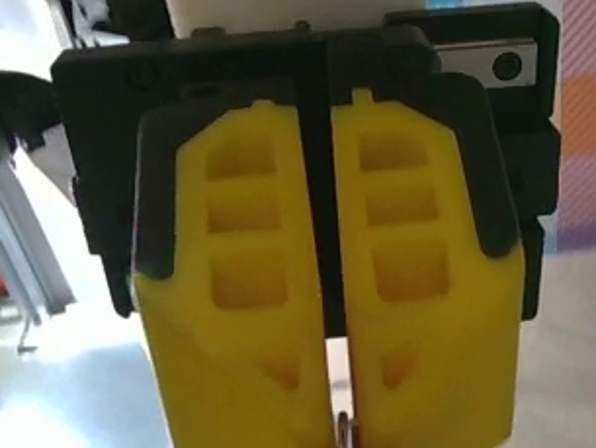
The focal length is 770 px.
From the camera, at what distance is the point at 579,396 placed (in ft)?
1.992

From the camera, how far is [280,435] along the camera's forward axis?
91 mm

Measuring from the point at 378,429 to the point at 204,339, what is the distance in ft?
0.080

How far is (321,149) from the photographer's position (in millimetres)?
145

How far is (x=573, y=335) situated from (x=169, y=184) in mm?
617

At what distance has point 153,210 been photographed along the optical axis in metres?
0.111

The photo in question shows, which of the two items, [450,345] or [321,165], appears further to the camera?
[321,165]

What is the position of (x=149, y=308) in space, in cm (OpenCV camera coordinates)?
(-1.9, 1.1, 10.0)

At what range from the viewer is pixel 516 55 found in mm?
152

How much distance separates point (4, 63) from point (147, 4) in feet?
0.524

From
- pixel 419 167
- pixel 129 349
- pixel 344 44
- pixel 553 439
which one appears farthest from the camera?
pixel 129 349

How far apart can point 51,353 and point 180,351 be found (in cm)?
72.9

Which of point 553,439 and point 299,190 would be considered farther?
point 553,439

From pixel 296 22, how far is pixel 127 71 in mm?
38

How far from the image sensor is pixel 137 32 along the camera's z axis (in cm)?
27.4

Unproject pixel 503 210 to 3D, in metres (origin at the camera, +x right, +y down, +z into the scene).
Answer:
(0.029, -0.002, 0.108)

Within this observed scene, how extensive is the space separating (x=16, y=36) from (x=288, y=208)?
1.005 ft

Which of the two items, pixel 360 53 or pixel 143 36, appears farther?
pixel 143 36

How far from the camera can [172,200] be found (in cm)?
11.3

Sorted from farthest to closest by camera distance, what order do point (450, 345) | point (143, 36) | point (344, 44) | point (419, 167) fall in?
1. point (143, 36)
2. point (344, 44)
3. point (419, 167)
4. point (450, 345)

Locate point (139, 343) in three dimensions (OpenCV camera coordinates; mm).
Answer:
(-156, 119, 766)

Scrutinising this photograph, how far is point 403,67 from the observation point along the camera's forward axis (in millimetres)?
132

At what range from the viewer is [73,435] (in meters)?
0.678
